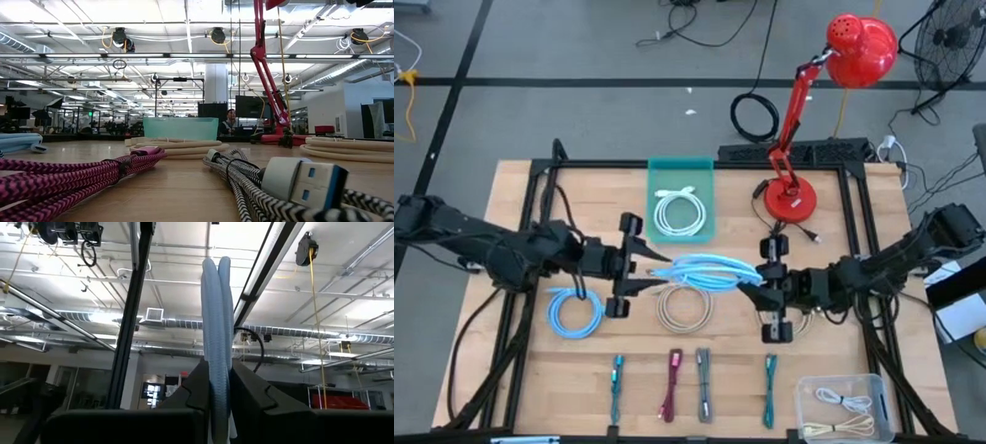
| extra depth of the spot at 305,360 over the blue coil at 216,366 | 460 cm |
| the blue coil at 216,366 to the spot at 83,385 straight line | 567 cm |
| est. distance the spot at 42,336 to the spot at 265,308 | 504 cm |
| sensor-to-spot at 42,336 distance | 466 cm |
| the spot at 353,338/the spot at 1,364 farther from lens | The spot at 1,364 |
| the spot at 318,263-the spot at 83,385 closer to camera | The spot at 318,263 |
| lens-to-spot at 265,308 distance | 361 cm |
